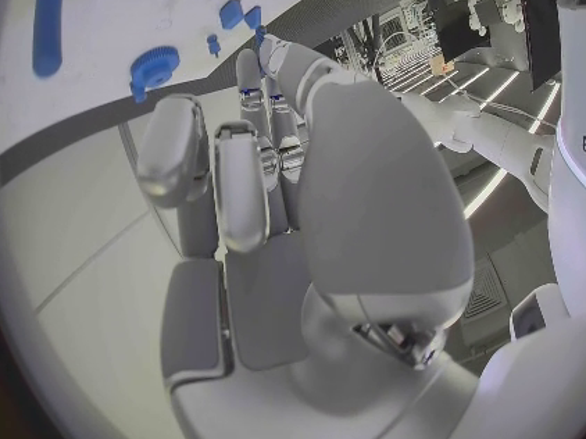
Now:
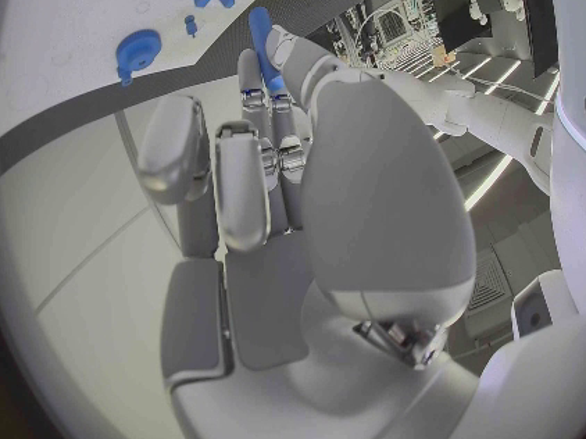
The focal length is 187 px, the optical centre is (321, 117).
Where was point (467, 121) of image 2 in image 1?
[472, 139]
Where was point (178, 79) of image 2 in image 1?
[188, 91]
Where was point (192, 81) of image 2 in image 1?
[202, 91]
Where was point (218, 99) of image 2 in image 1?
[221, 105]
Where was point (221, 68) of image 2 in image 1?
[230, 79]
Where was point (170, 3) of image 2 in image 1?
[194, 22]
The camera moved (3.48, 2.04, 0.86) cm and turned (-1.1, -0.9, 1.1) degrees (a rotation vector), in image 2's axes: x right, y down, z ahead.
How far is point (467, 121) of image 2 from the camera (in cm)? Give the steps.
In image 1: (472, 139)
Lens distortion: too large to triangulate
Depth ≈ 36.0 cm
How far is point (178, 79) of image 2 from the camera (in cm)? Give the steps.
In image 1: (188, 91)
Lens distortion: too large to triangulate
Depth ≈ 35.4 cm
